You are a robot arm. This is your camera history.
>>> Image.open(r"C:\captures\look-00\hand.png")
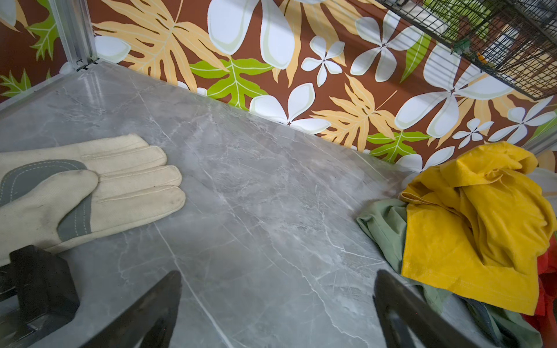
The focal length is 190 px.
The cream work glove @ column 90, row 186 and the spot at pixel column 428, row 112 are 28 in apart.
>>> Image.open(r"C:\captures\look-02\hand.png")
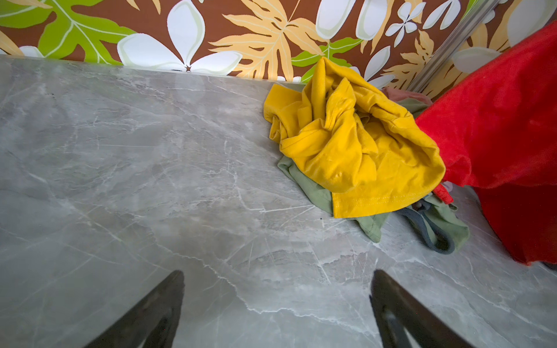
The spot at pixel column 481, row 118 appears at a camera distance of 10 in.
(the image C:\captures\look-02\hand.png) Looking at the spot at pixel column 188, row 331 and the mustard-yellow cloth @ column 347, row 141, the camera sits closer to the spot at pixel column 188, row 331.
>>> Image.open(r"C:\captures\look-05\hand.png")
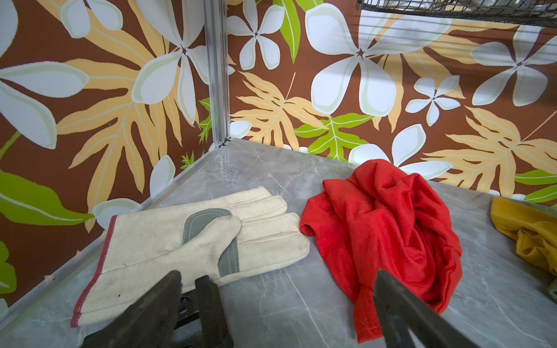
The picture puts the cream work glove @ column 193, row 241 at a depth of 9 in.
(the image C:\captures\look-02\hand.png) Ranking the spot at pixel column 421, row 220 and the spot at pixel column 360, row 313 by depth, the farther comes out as the spot at pixel column 421, row 220.
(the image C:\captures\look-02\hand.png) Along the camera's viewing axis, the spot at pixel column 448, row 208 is 11 in out.
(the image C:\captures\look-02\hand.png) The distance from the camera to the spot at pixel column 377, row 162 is 10 in.
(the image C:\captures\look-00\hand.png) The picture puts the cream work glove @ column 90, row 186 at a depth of 9 in.
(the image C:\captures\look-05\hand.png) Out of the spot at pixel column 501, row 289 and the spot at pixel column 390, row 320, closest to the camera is the spot at pixel column 390, row 320.
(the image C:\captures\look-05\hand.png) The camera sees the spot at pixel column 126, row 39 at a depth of 11 in.
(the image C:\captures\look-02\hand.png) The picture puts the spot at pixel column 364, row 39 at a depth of 19 in.
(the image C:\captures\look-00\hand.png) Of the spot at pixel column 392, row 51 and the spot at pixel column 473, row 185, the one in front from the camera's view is the spot at pixel column 473, row 185.
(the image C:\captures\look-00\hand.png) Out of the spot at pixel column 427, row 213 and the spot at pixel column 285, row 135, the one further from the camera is the spot at pixel column 285, row 135.
